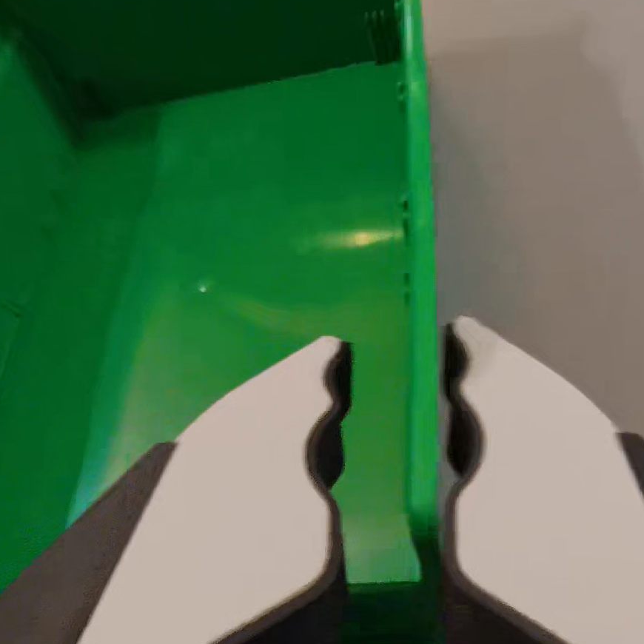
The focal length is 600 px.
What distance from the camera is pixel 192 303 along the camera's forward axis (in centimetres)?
26.5

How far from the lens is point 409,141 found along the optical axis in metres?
0.14

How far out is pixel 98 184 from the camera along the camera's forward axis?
1.078 feet

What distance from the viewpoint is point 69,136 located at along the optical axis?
346 mm

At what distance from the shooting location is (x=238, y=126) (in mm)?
322

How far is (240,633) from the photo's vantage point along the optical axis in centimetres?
6.5

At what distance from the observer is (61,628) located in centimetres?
6.8

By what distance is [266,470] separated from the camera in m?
0.09

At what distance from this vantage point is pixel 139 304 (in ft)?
0.89
